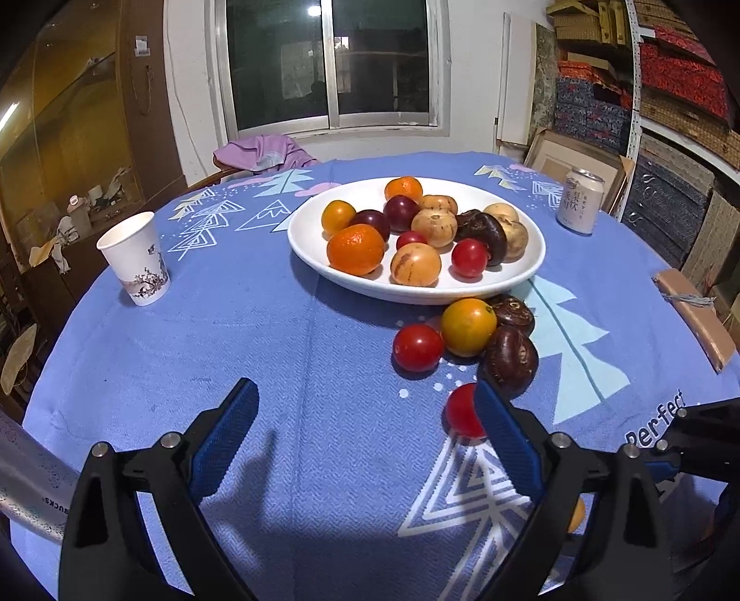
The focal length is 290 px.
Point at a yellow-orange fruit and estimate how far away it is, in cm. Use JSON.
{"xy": [468, 327], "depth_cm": 16.4}
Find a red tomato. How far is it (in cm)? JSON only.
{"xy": [460, 412], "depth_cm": 13.1}
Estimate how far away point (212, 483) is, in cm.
6.5
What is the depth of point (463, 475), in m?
0.123
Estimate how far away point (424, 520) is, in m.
0.107
